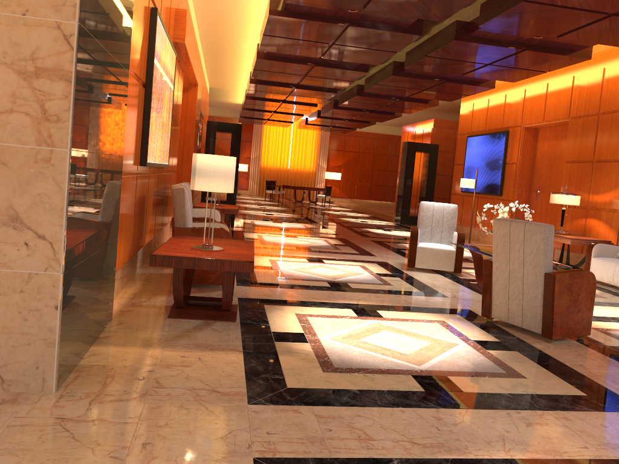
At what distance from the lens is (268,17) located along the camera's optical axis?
728 centimetres

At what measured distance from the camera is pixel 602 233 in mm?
8720

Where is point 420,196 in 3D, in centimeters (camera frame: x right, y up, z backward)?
(344, 45, -1659)

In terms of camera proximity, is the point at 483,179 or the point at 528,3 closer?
the point at 528,3

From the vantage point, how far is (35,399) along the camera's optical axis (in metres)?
2.54

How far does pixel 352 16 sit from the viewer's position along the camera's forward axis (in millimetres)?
7205

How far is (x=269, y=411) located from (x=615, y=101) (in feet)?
27.5

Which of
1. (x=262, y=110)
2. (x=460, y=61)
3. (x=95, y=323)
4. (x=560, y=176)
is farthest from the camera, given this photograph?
(x=262, y=110)

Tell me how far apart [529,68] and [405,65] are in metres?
2.10

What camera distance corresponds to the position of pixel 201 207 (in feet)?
28.5

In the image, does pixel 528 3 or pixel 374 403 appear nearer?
pixel 374 403

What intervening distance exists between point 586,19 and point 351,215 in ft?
39.9

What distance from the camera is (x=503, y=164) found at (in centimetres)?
1190

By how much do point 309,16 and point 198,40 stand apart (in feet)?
18.6

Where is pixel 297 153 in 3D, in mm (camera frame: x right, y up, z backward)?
(-627, 2876, -27091)

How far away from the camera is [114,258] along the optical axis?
151 inches

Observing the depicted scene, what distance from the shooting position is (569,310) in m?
4.35

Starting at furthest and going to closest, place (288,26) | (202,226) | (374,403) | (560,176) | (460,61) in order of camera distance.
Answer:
(560,176), (460,61), (288,26), (202,226), (374,403)

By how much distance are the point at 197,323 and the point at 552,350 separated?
2.74 metres

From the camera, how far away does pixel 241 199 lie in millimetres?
22533

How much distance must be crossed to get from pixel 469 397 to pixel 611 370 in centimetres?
143

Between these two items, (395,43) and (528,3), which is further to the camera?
(395,43)

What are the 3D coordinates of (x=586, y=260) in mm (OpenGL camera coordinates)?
(4114, -744, -7952)
